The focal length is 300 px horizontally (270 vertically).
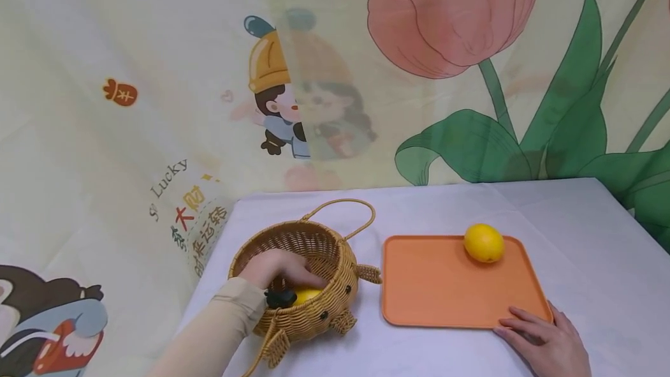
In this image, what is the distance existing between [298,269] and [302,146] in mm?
343

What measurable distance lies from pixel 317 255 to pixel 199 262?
0.315 meters

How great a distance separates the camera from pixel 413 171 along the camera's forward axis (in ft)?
2.539

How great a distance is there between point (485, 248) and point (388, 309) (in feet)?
0.776

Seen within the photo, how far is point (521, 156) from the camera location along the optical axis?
2.385 ft

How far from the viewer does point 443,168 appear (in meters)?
0.816

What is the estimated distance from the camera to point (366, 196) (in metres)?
0.825

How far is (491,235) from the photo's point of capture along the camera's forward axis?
599mm

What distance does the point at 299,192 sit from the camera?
0.889 meters

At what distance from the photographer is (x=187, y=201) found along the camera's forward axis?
79.5 centimetres

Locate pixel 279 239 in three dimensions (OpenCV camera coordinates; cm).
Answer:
(-12.0, 12.4, 67.4)

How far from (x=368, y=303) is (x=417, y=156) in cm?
39.0

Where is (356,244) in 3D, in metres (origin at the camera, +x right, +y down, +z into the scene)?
(0.051, 0.147, 0.709)

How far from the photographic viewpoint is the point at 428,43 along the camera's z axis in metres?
0.522

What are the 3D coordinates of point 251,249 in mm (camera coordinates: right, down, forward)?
(-164, 133, 621)

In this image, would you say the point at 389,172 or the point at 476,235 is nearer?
the point at 476,235

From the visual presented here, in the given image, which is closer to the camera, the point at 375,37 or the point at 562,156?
the point at 375,37

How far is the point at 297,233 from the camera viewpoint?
68.0 cm

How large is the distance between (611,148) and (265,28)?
0.829 m

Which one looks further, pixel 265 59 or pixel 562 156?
pixel 562 156

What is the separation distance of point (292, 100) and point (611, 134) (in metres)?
0.745
